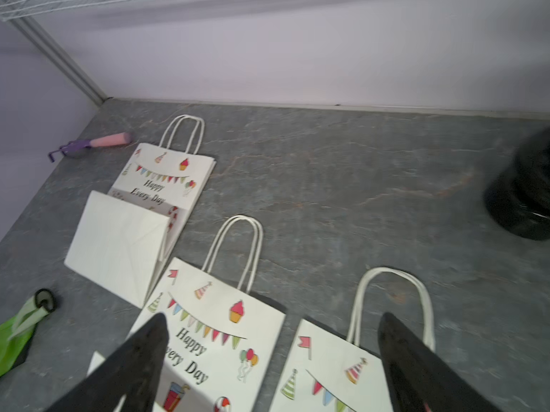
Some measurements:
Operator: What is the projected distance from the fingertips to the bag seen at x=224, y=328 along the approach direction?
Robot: Around 16.1 centimeters forward.
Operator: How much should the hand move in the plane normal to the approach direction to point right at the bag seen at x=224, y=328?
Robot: Move the gripper 6.7 centimeters left and 22.5 centimeters down.
